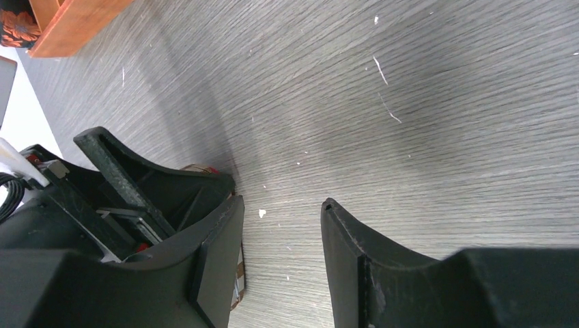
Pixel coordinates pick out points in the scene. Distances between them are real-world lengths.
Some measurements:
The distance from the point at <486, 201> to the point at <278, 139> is one hundred thirty-two millimetres.
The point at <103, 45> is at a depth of three hundred fifty-two millimetres.
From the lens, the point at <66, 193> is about one hundred fifty-nine millimetres away.
